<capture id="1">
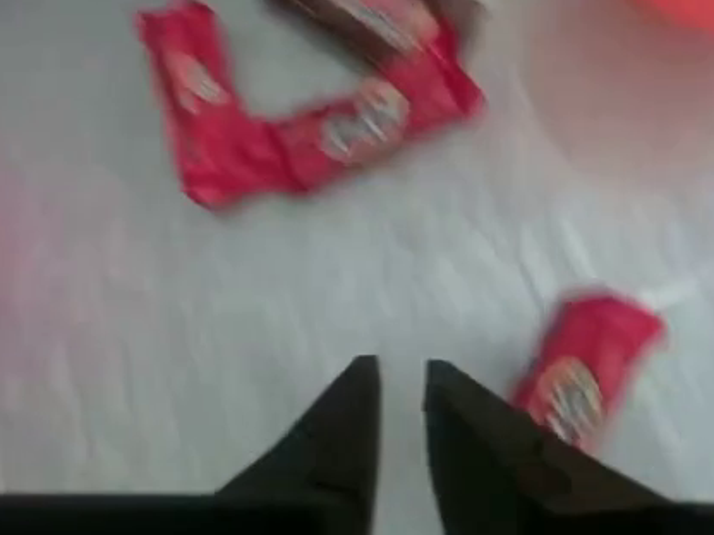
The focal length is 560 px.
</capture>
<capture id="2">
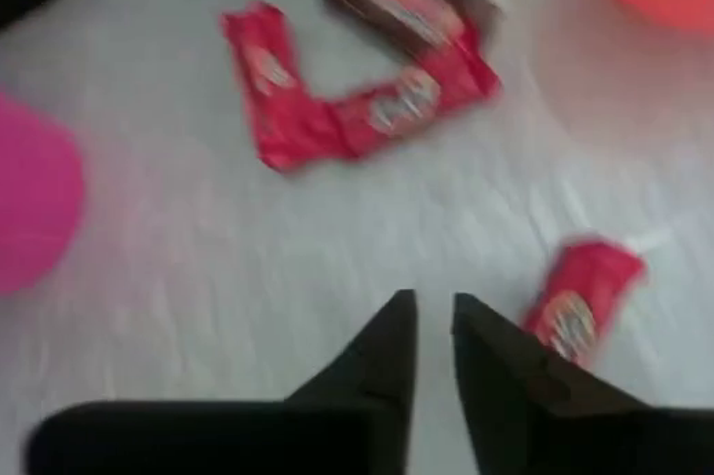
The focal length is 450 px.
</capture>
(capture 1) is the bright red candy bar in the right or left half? Right.
